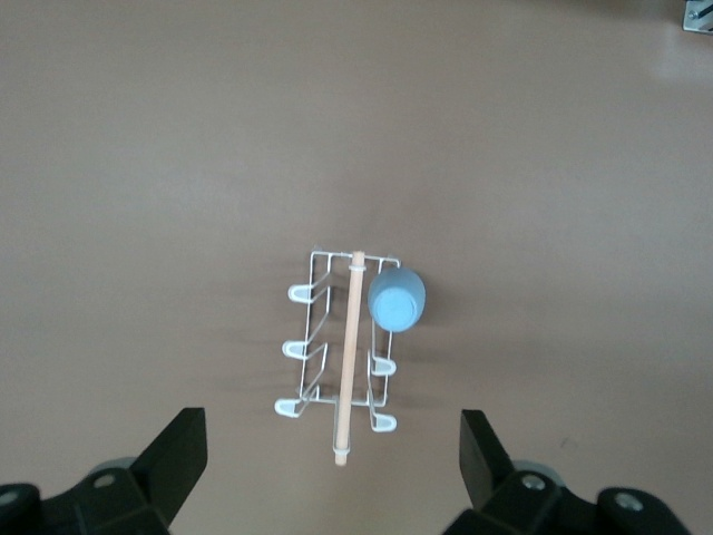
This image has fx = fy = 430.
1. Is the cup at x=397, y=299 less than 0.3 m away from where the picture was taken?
no
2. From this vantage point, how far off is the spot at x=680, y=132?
Roughly 0.65 m.
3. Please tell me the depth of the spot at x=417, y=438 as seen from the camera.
Roughly 0.68 m from the viewpoint.
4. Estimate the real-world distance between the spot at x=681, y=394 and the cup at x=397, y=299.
Best guess: 0.53 m.
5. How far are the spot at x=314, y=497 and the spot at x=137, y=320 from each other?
~0.40 m
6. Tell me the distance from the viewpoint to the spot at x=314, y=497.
It's roughly 0.69 m from the lens.
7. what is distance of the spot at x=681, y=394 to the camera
Looks like 0.68 m.
